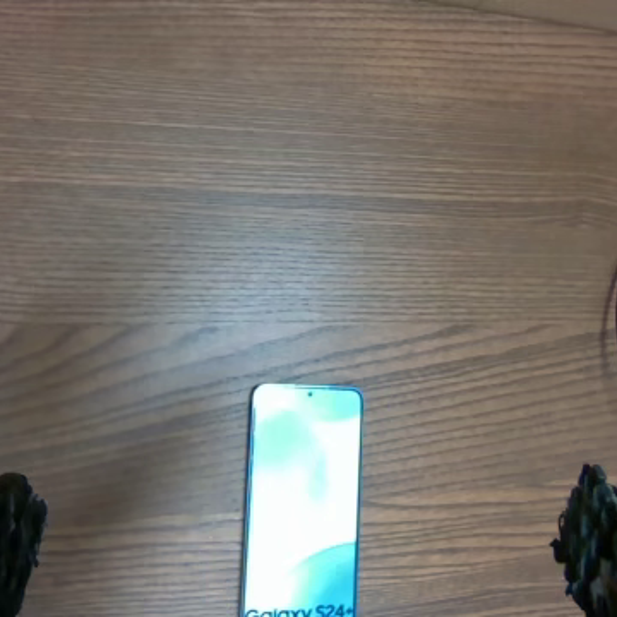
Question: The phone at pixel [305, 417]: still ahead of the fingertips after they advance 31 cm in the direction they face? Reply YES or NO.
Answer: NO

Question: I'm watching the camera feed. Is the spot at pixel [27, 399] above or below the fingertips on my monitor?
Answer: above

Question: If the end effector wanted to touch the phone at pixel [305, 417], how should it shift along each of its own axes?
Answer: left by 0.2 cm, down by 15.2 cm, forward by 22.7 cm

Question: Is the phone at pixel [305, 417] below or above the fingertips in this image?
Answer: above

